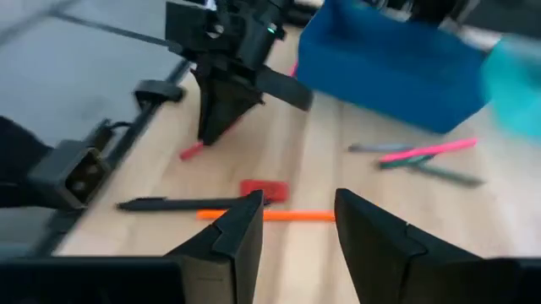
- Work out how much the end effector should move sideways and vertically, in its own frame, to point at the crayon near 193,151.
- 9.9 centimeters to the left, 5.0 centimeters down
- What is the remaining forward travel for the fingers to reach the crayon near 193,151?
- approx. 19.1 centimeters
